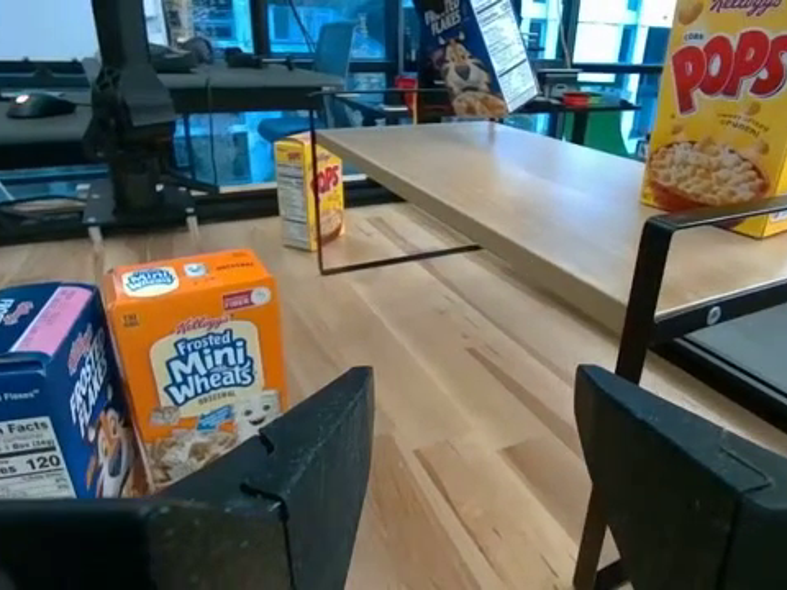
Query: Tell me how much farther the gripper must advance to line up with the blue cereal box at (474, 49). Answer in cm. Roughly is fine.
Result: The blue cereal box at (474, 49) is 38 centimetres ahead.
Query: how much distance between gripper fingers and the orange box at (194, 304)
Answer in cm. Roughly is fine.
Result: Distance is 18 centimetres.
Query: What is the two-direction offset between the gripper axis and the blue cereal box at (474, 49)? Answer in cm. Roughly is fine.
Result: In the gripper frame, pointing the fingers straight at the blue cereal box at (474, 49) calls for a shift of 2 centimetres to the right and 9 centimetres up.
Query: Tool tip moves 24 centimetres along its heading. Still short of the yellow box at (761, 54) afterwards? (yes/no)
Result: No
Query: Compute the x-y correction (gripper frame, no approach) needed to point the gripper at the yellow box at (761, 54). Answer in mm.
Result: In the gripper's own frame, pointing the fingers straight at the yellow box at (761, 54) calls for a shift of 135 millimetres to the right and 75 millimetres up.
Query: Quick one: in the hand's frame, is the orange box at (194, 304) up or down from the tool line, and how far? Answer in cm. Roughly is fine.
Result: In the end effector's frame, the vertical correction needed to align with the orange box at (194, 304) is 3 centimetres down.
